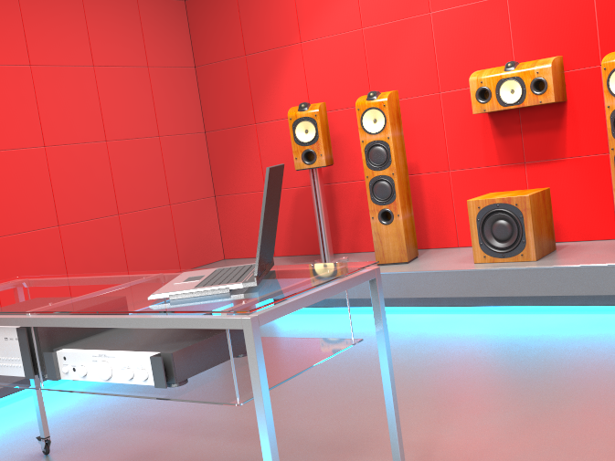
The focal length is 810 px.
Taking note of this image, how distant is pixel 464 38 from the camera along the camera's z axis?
4995mm

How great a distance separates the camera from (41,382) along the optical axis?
217cm

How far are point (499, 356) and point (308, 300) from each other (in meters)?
1.91

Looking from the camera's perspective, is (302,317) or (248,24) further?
(248,24)

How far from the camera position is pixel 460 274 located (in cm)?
439

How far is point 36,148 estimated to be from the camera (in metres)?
5.02

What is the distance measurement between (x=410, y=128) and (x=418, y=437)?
2943 mm

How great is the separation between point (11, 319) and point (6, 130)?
3011 mm

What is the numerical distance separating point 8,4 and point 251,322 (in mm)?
3969

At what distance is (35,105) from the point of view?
5036mm

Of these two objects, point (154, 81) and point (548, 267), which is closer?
point (548, 267)

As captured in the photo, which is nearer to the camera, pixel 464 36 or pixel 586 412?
pixel 586 412

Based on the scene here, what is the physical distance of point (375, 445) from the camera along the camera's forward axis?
2.69 metres

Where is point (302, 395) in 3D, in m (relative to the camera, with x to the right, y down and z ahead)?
(-0.02, 0.69, 3.36)

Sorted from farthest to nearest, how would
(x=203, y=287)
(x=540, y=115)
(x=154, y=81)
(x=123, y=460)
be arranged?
(x=154, y=81)
(x=540, y=115)
(x=123, y=460)
(x=203, y=287)

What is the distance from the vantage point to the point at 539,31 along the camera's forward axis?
4.73 meters

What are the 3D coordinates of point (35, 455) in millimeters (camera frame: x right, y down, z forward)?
(-1039, 858, 3099)

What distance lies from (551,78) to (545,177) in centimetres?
63

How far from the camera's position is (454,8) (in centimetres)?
500

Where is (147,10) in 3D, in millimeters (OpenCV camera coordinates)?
(-1147, -1580, 5872)

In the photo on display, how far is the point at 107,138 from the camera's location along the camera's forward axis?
18.0ft

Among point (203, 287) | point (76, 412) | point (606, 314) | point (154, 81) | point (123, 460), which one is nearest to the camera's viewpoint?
point (203, 287)

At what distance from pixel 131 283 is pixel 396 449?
35.2 inches
